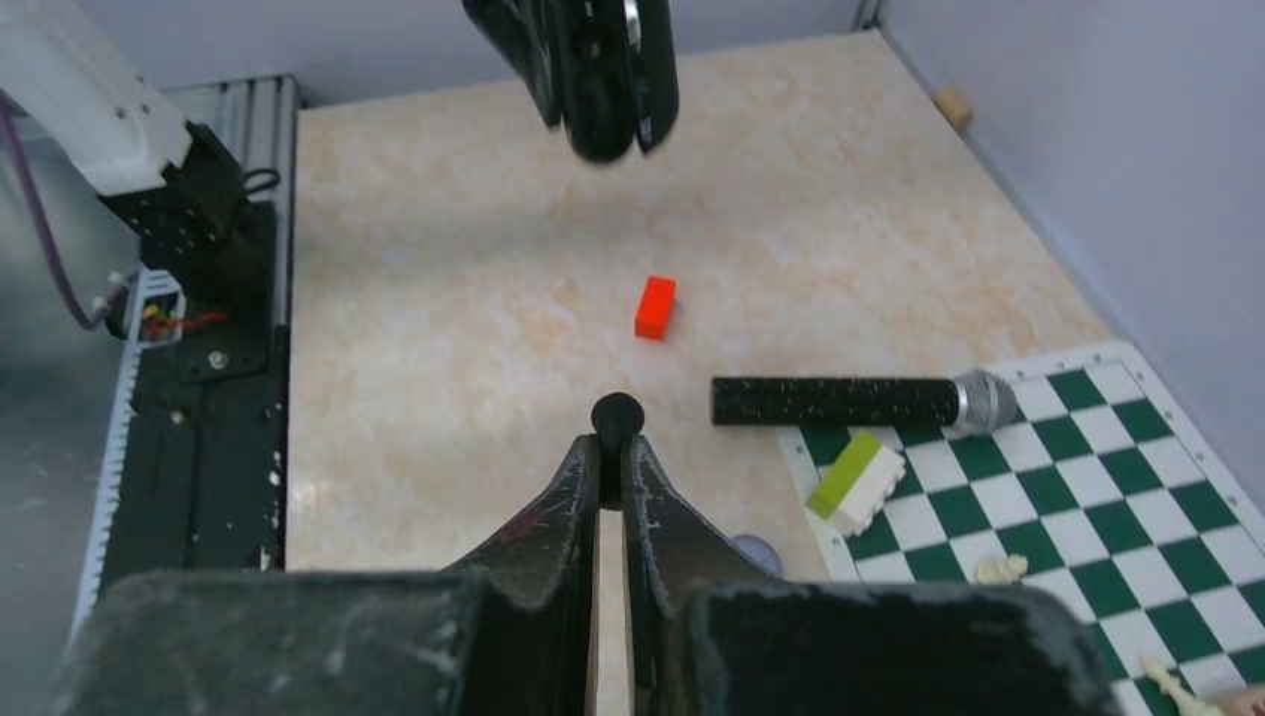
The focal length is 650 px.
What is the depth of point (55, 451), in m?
0.488
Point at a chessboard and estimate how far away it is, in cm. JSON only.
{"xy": [1095, 488], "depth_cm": 49.1}
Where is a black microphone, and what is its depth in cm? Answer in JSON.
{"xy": [968, 403], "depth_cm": 48.2}
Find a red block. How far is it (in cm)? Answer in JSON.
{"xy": [661, 287], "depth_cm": 55.5}
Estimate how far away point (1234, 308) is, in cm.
49.6
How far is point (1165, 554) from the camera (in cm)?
46.5
